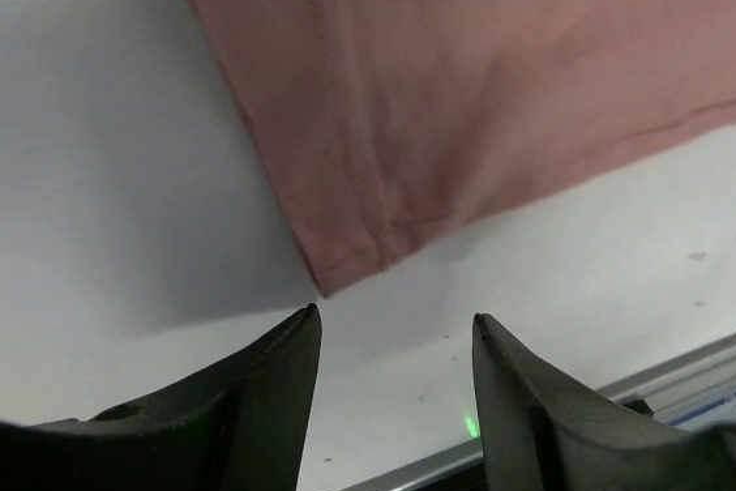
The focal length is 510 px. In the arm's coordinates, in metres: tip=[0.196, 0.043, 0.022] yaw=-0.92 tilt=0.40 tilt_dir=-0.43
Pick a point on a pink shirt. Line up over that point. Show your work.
Pink shirt: at (522, 76)
Spot straight below the gripper: (376, 280)
Gap right in the picture ≈ 0.042 m
Gap up in the picture ≈ 0.061 m
Picture right, in the arm's axes = (cos(yaw), sin(yaw)) = (cos(-0.92), sin(-0.92)) = (0.606, -0.796)
Picture up, in the arm's axes = (-sin(yaw), cos(yaw)) = (0.796, 0.606)
Move = gap right · picture right + gap up · picture up = 0.042 · (0.606, -0.796) + 0.061 · (0.796, 0.606) = (0.074, 0.004) m
New position = tip + move = (0.196, 0.043) + (0.074, 0.004) = (0.270, 0.047) m
Length of the move = √(0.074² + 0.004²) = 0.074 m
Lined up already (within 0.02 m)? 0.074 ≥ 0.02, so no
